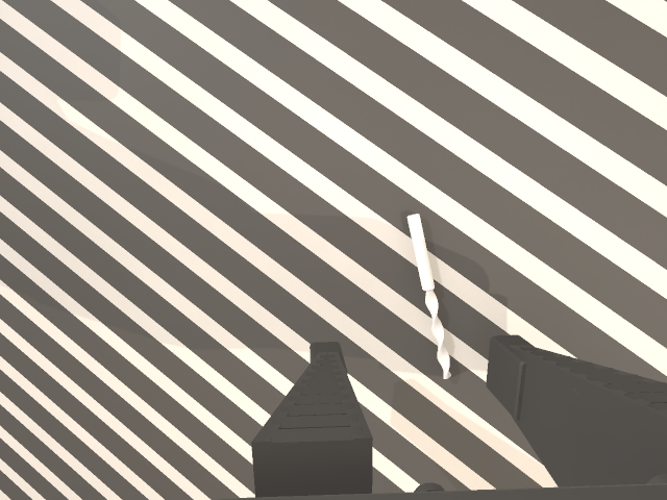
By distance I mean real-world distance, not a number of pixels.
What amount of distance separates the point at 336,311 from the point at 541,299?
65mm

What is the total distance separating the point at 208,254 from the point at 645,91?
143 millimetres

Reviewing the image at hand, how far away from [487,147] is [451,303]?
2.00 inches

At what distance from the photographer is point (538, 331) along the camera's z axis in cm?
12.2

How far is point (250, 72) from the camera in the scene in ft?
0.392

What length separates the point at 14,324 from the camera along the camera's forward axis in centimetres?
15.0

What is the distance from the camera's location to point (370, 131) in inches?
4.64

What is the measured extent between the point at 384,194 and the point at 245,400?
9.7 centimetres

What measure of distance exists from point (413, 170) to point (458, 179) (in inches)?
0.55

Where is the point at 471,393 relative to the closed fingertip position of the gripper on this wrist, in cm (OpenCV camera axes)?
(2.2, 1.3, 1.4)

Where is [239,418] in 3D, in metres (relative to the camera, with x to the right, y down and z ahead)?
(-0.039, 0.069, 0.142)

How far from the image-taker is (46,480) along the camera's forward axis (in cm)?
16.3

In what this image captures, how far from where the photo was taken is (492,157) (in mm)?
115

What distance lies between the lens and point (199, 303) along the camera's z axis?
136 mm

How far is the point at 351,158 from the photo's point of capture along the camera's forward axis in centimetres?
12.0

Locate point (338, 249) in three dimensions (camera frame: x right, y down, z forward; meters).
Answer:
(0.001, 0.000, 0.126)

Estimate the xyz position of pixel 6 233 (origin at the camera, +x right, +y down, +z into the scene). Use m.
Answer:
(-0.145, -0.007, 0.143)

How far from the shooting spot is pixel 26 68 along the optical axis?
129mm

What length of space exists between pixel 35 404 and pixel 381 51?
213 mm
